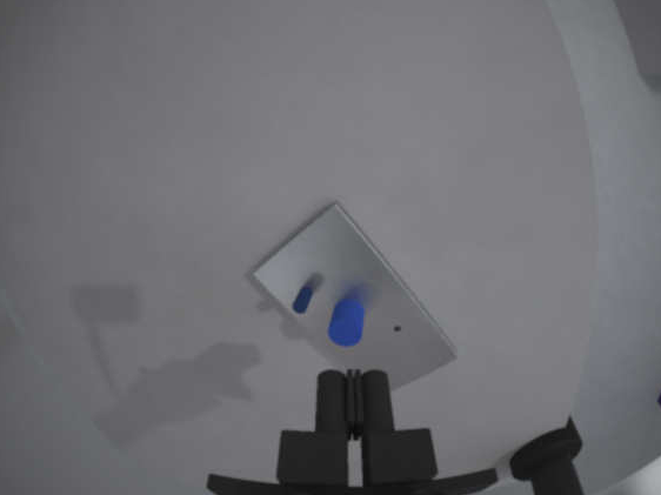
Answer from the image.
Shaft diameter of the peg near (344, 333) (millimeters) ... 19 mm
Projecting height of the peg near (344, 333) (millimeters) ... 20 mm
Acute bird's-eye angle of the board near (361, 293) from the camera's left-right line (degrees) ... 49 degrees
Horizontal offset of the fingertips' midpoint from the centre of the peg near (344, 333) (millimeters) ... 8 mm
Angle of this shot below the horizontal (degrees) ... 67 degrees
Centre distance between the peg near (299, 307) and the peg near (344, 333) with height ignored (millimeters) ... 28 mm
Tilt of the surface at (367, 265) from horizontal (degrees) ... 0 degrees
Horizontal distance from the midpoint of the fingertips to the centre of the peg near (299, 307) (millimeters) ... 34 mm
